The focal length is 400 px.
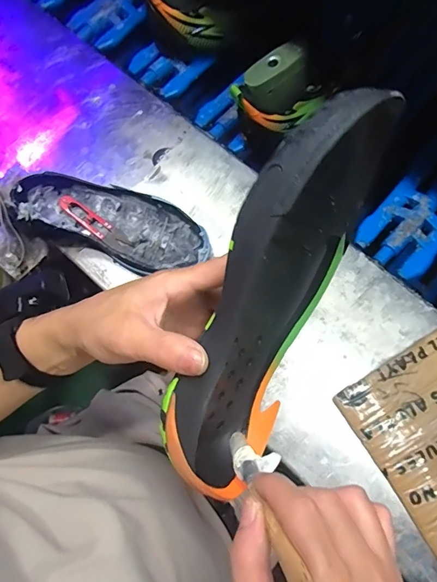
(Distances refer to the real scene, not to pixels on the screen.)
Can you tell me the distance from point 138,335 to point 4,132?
45.3 centimetres

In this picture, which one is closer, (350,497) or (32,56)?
(350,497)

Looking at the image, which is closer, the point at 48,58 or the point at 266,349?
the point at 266,349

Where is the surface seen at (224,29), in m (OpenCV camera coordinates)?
(0.008, -0.377, 0.581)

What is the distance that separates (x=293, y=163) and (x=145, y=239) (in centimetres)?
29.9

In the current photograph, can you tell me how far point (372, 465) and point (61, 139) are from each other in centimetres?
54.7

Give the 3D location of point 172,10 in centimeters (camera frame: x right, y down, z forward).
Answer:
(-6.1, -37.5, 53.8)

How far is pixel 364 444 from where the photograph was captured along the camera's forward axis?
413mm

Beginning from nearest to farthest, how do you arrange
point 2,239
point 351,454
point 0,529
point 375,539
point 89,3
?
1. point 375,539
2. point 0,529
3. point 351,454
4. point 2,239
5. point 89,3

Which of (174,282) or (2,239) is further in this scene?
(2,239)

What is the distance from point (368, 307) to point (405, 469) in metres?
0.170

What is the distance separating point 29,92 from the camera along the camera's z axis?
57.1cm

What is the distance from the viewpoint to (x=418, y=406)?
16.31 inches

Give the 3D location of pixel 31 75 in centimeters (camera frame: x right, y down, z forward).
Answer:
(-26.7, -30.8, 57.7)

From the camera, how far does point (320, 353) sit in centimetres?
44.2

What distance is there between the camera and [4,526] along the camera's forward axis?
26.3cm

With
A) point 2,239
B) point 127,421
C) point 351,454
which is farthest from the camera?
point 2,239

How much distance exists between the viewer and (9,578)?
0.796 ft

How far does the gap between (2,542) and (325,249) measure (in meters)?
0.290

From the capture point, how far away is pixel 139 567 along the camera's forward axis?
0.296 metres

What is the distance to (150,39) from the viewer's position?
635 millimetres

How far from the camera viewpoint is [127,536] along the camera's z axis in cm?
30.6

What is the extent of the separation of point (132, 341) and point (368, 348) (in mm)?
285
